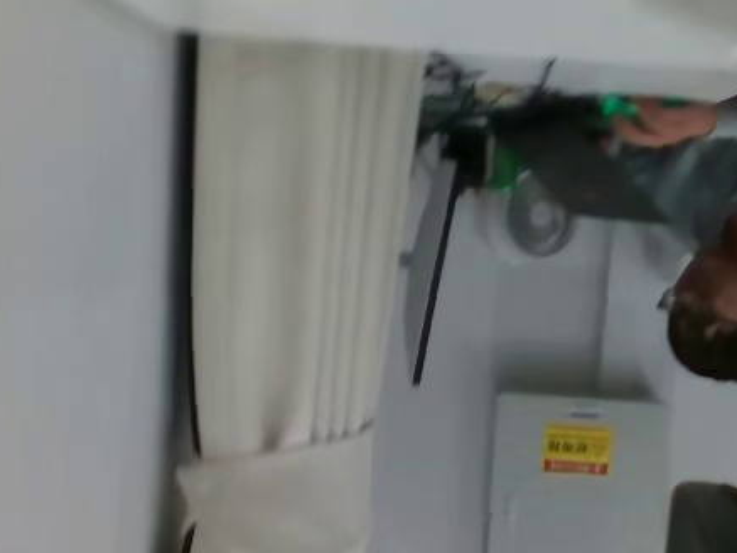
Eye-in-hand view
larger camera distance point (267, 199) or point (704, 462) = point (704, 462)
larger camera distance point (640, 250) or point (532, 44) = point (640, 250)
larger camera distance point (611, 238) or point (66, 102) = point (611, 238)
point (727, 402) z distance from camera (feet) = 10.3
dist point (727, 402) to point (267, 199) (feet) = 8.8
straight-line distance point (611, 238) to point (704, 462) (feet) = 2.4
